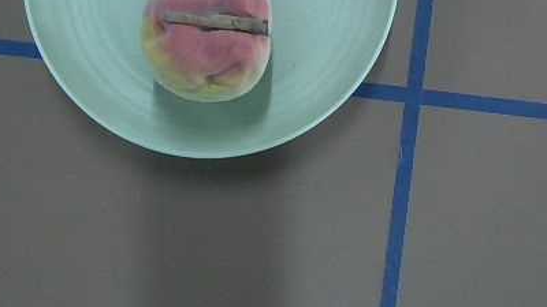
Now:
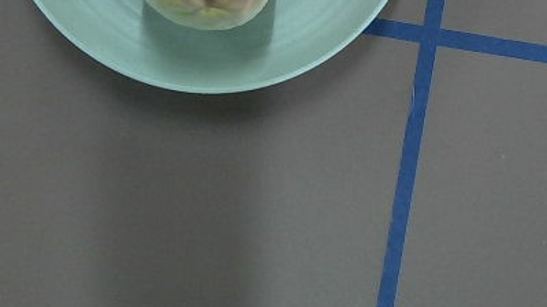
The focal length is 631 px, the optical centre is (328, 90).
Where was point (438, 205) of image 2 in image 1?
[428, 251]
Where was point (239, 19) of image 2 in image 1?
[238, 92]
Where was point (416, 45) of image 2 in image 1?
[401, 105]
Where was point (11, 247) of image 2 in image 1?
[40, 303]
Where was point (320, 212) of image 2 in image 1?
[320, 261]
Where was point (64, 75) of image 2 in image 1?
[86, 145]
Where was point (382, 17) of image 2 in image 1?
[368, 81]
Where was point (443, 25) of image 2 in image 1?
[425, 86]
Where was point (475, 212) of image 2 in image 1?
[462, 257]
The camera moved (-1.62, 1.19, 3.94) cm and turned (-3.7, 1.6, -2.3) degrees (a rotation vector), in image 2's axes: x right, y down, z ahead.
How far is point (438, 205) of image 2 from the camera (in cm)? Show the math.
In image 1: (428, 251)
Lens distortion: small
Corrected for the turn = (428, 251) rotated by (3.7, -1.6, 2.3) degrees = (403, 211)
Shift in x = 403 − 438 = -35 px
Pixels from centre = 403 − 328 = 75 px
Depth = (focal length × move right − pixels from centre × move ahead) / shift = (631 × (-1.62) − 75 × 3.94) / (-35) = (-1022.22 − 295.5) / (-35) = -1317.72 / (-35) = 37.6 cm
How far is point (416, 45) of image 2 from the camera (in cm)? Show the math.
In image 1: (401, 105)
Lens distortion: small
Corrected for the turn = (401, 105) rotated by (3.7, -1.6, 2.3) degrees = (383, 67)
Shift in x = 383 − 416 = -33 px
Pixels from centre = 383 − 328 = 55 px
Depth = (focal length × move right − pixels from centre × move ahead) / shift = (631 × (-1.62) − 55 × 3.94) / (-33) = (-1022.22 − 216.7) / (-33) = -1238.92 / (-33) = 37.5 cm
